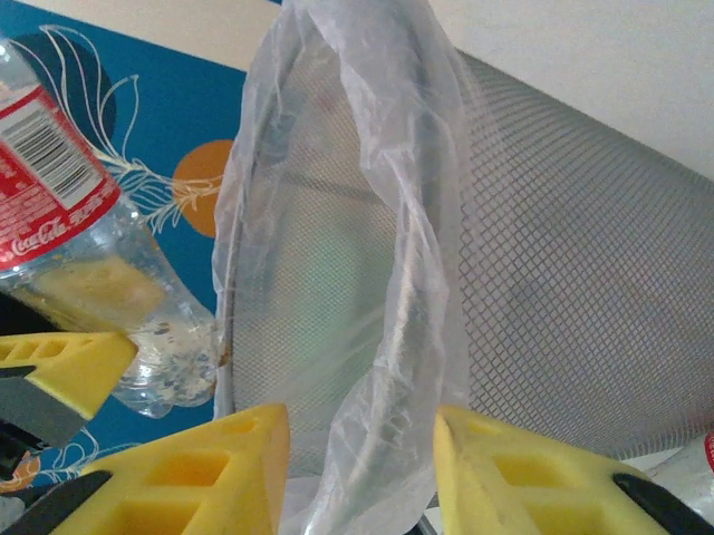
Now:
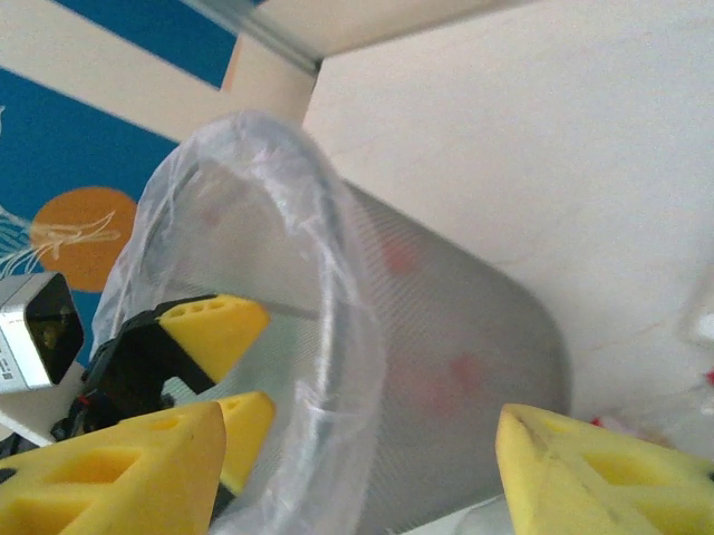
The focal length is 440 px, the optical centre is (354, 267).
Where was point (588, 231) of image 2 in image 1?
out of view
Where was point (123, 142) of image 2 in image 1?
[239, 92]
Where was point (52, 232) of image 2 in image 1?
[189, 186]
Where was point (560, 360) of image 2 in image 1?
out of view
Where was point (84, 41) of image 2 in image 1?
out of view
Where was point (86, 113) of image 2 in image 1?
[204, 68]
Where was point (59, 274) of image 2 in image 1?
moved
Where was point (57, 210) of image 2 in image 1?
[190, 165]
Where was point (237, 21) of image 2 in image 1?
out of view
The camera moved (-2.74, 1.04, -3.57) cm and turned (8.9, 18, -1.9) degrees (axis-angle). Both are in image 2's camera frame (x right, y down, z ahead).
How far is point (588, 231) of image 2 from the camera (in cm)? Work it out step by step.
Same point in image 1: out of view, so can't triangulate
Depth by eye ≈ 37.2 cm
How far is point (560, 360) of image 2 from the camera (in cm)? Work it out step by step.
Same point in image 1: out of view, so can't triangulate
Depth by eye ≈ 35.2 cm
